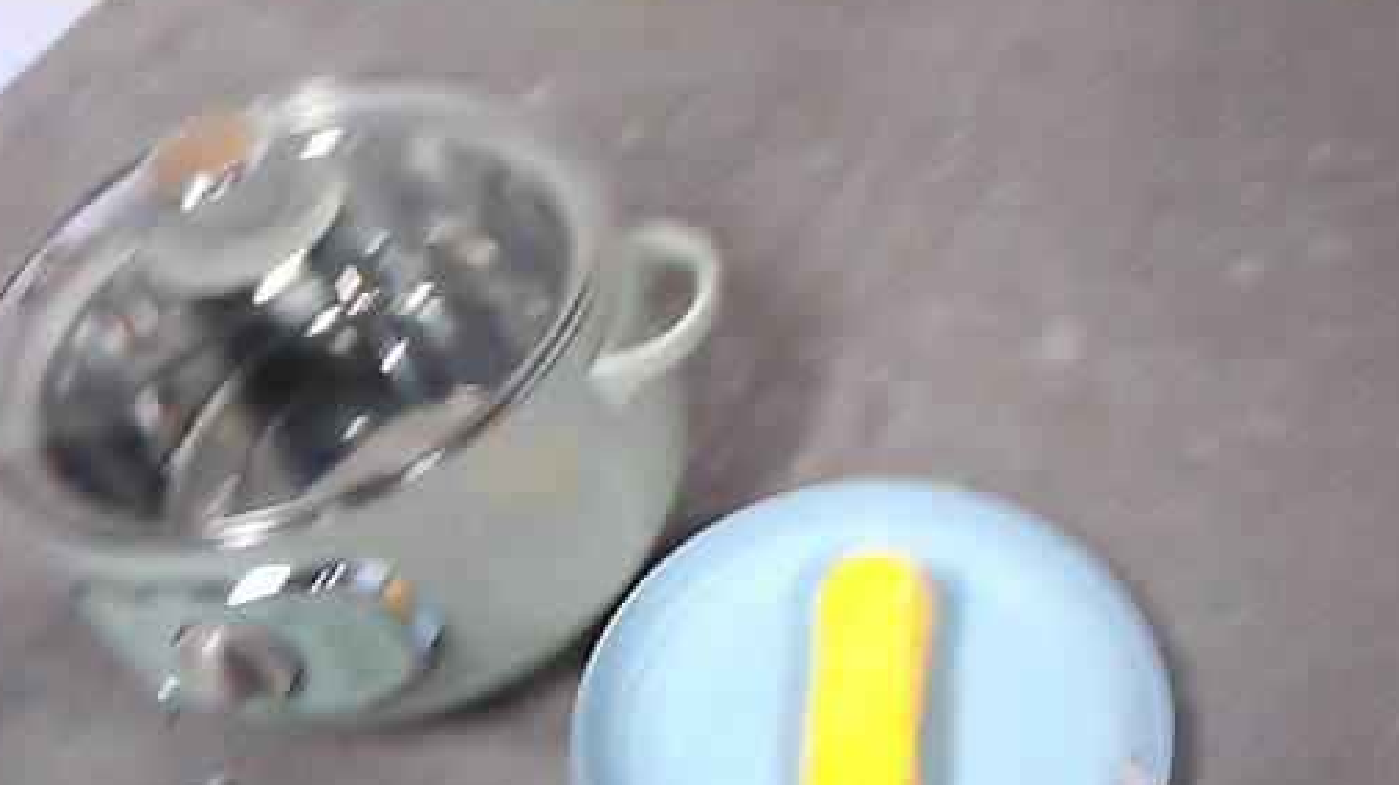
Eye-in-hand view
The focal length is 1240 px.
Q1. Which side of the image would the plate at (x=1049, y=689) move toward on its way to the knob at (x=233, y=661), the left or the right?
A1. Left.

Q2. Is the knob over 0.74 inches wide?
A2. Yes.

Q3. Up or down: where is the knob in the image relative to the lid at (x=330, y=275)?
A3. Down.

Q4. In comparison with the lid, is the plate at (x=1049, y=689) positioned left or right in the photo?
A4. Right.

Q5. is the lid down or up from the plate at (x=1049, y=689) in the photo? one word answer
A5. Up.

